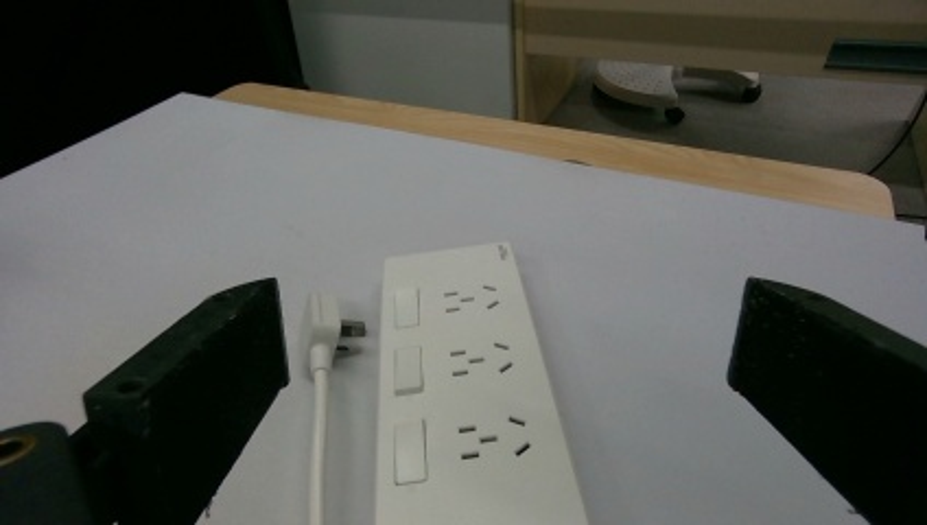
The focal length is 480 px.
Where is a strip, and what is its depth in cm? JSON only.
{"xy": [471, 383], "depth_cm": 23.5}
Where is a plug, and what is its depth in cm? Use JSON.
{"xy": [326, 318], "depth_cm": 26.6}
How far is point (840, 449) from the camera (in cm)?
7.2
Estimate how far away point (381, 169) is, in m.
0.447
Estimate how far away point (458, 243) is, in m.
0.355
